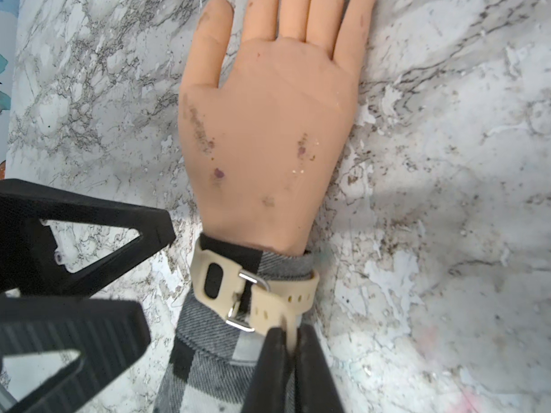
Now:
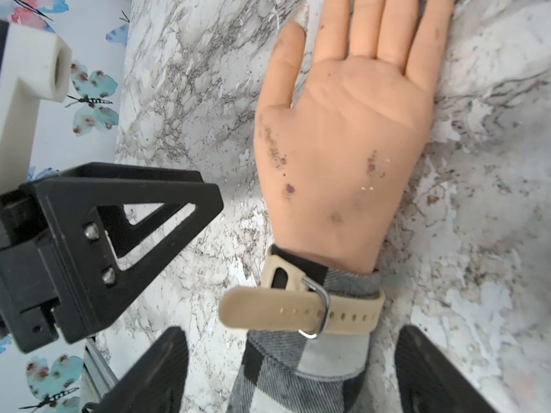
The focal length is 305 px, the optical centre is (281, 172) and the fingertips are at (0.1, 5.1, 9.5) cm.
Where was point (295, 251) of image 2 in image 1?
[226, 239]
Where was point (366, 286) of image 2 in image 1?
[299, 267]
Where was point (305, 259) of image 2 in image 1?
[237, 246]
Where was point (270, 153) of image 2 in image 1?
[197, 136]
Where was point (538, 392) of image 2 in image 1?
[438, 342]
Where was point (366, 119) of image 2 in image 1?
[297, 101]
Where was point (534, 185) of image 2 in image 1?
[435, 162]
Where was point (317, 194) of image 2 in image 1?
[248, 179]
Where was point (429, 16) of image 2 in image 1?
[355, 3]
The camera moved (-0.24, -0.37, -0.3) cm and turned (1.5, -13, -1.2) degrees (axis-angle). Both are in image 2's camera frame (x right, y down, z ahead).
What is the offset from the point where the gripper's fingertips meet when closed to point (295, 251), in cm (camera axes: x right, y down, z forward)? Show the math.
Same point in image 1: (226, 239)
Lens distortion: small
With the camera's turn undone = (226, 239) rotated by (-1.5, 13, 1.2) degrees = (294, 246)
Parallax in y = 246 - 251 = -5 px, too small to triangulate
Depth by eye ≈ 13.9 cm
Right of the camera ≈ 0.6 cm
Down from the camera ≈ 3.4 cm
Offset = (right, down, depth) - fingertips = (0.6, 3.4, 13.9) - (0.1, 5.1, 9.5) = (0.5, -1.7, 4.4) cm
If I closed now, would that point be between the fingertips? no
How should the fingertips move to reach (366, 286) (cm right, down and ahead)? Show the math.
Same point in image 1: (299, 267)
Lens distortion: small
With the camera's turn undone = (299, 267) rotated by (-1.5, 13, 1.2) degrees = (369, 281)
Parallax in y = 281 - 286 = -5 px, too small to triangulate
Depth by eye ≈ 13.3 cm
Right of the camera ≈ 3.7 cm
Down from the camera ≈ 4.6 cm
Offset = (right, down, depth) - fingertips = (3.7, 4.6, 13.3) - (0.1, 5.1, 9.5) = (3.6, -0.5, 3.8) cm
If I closed now, would that point be between the fingertips? no
